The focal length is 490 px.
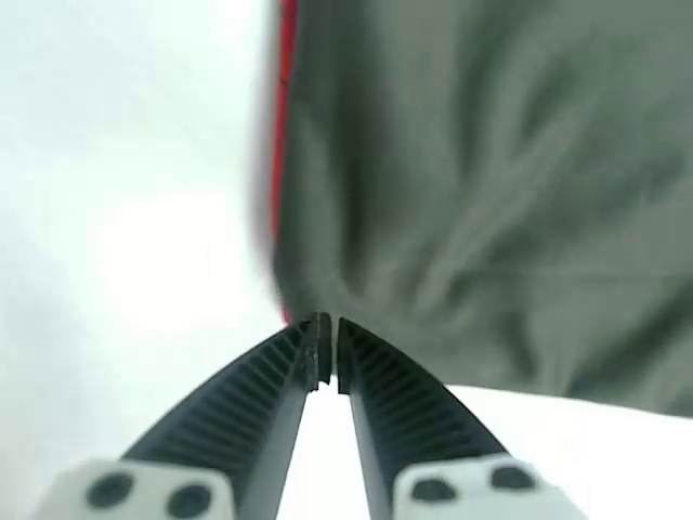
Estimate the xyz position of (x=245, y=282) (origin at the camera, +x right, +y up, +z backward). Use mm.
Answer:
(-42, -8, -183)

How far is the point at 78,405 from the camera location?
19.7 centimetres

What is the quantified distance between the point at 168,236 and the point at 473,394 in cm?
13.4

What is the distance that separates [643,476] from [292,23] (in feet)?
0.750

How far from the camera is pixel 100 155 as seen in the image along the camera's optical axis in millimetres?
167

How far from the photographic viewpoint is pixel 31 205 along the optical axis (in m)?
0.172

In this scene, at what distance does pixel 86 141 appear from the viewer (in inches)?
6.53

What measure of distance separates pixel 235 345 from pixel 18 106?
11.0cm

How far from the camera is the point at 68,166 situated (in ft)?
0.552

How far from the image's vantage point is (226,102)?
6.40 inches

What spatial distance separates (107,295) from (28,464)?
0.293 feet

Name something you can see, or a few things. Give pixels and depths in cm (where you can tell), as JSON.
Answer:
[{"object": "red shirt", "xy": [284, 108], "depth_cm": 15.8}, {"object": "dark green shirt", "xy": [476, 184]}]

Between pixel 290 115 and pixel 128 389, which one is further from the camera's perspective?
pixel 128 389

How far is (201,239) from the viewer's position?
0.177m

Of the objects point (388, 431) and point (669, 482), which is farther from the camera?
point (669, 482)

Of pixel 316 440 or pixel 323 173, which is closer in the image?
pixel 323 173

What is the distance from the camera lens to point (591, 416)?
0.664 feet

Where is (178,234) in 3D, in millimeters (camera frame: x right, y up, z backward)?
(-65, 9, -176)
